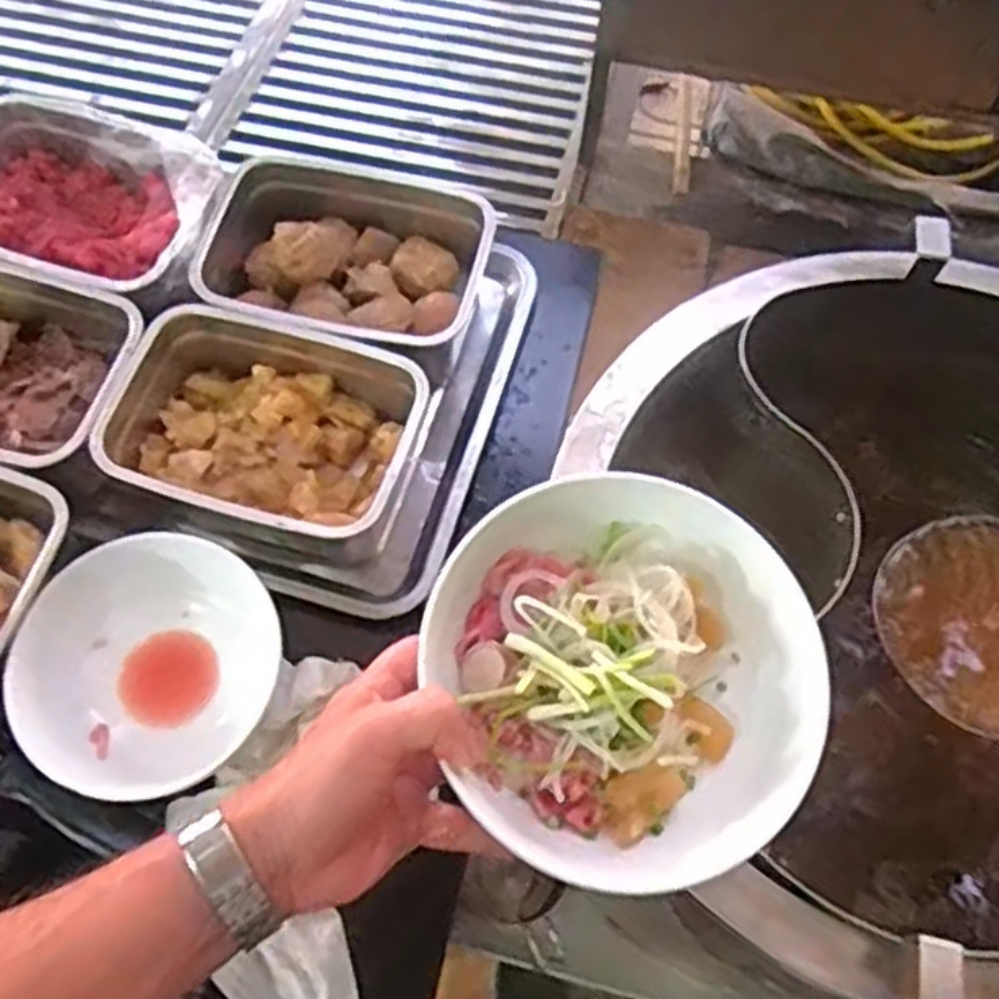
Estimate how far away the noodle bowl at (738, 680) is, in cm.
48.5
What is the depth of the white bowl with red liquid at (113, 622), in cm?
67.7
